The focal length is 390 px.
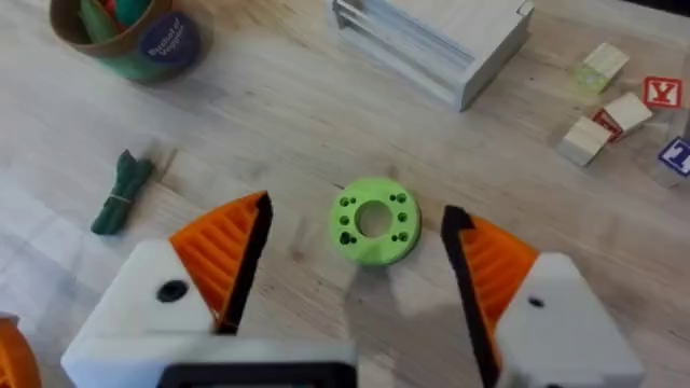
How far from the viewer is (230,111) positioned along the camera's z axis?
18.75 inches

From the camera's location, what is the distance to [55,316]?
0.442m

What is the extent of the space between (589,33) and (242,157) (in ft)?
1.318

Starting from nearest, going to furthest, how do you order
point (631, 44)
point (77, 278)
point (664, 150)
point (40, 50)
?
point (664, 150) < point (631, 44) < point (77, 278) < point (40, 50)

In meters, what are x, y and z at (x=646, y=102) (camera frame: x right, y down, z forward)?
(0.269, -0.078, 0.357)

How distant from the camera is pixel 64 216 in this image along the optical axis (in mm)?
477

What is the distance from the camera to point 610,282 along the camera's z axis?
0.349 metres

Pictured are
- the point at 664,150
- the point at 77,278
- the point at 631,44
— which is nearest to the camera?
the point at 664,150

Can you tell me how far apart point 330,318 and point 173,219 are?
0.702ft

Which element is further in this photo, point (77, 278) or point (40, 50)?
point (40, 50)

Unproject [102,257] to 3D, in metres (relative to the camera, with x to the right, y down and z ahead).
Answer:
(-0.283, 0.079, 0.452)

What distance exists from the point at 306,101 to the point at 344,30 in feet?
0.321

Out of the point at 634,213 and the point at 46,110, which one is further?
the point at 46,110

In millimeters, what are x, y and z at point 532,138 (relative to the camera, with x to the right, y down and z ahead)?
(184, -50, 398)

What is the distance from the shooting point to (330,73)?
0.465 metres

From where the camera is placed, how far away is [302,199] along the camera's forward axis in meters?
0.426

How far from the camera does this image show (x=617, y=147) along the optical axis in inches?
14.98

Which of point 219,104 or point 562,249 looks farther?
point 219,104

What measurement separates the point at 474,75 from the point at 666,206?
21.0 centimetres

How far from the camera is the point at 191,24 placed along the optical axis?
0.484 meters

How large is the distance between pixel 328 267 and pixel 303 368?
0.292 metres

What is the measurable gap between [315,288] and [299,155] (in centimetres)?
14.6

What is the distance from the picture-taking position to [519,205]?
0.382 metres
